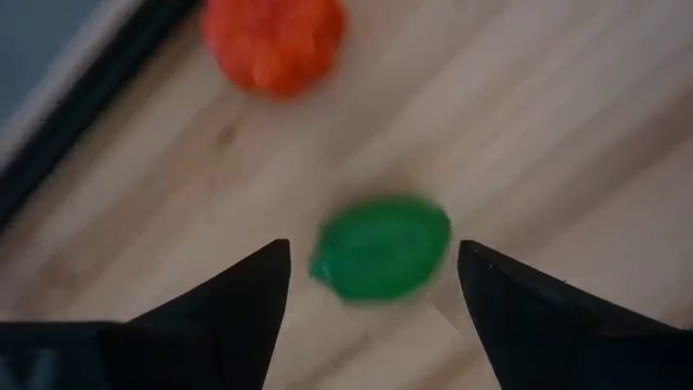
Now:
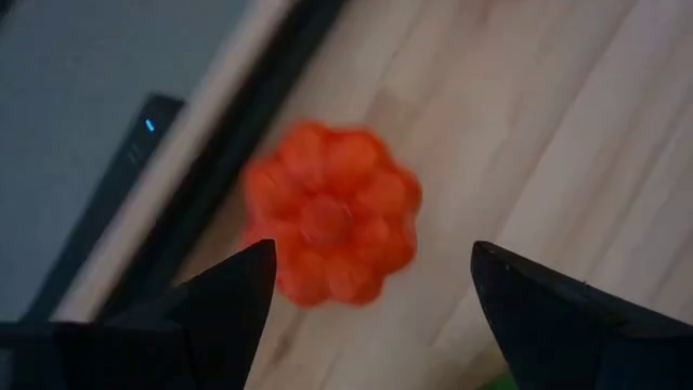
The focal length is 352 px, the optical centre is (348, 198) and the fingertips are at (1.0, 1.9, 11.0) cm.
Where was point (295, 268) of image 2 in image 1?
[229, 49]
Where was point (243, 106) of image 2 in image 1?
out of view
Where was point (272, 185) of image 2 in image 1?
out of view
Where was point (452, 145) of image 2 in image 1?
out of view
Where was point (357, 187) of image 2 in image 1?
out of view
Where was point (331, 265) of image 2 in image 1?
[257, 54]
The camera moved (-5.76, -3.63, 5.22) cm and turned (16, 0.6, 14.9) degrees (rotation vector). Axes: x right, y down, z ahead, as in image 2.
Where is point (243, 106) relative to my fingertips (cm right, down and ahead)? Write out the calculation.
Match in image 1: out of view, so can't triangulate
Estimated depth: about 16.7 cm
Right of the camera = (x - centre x) * depth / focal length = (243 - 348) * 16.7 / 352 = -5.0 cm
Down from the camera = (y - centre y) * depth / focal length = (106 - 198) * 16.7 / 352 = -4.4 cm
From the fingertips = (right, down, depth) - fingertips = (-5.0, -4.4, 16.7) - (1.0, 1.9, 11.0) = (-6.0, -6.3, 5.7) cm
Between the fingers? no
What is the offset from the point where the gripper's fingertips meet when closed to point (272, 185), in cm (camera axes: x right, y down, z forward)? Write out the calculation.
Match in image 1: out of view, so can't triangulate
Estimated depth: about 14.1 cm
Right of the camera = (x - centre x) * depth / focal length = (272 - 348) * 14.1 / 352 = -3.0 cm
Down from the camera = (y - centre y) * depth / focal length = (185 - 198) * 14.1 / 352 = -0.5 cm
From the fingertips = (right, down, depth) - fingertips = (-3.0, -0.5, 14.1) - (1.0, 1.9, 11.0) = (-4.0, -2.4, 3.1) cm
Between the fingers? no
